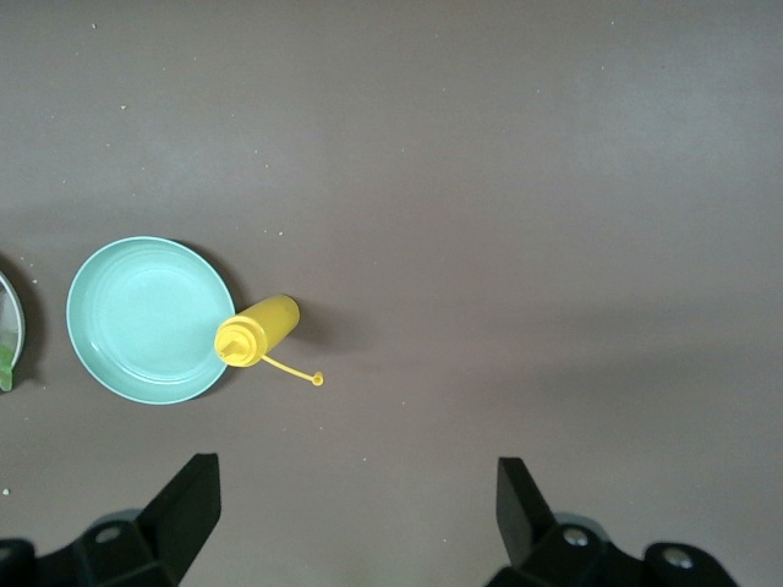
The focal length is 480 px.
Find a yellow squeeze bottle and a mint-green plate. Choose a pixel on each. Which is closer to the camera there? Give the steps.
Yellow squeeze bottle: at (251, 333), depth ≈ 41.4 cm
Mint-green plate: at (148, 302), depth ≈ 55.9 cm
Comparison: 41.4 < 55.9
Closer: yellow squeeze bottle
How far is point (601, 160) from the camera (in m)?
0.523
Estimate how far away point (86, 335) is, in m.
0.556
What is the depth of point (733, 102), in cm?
51.0
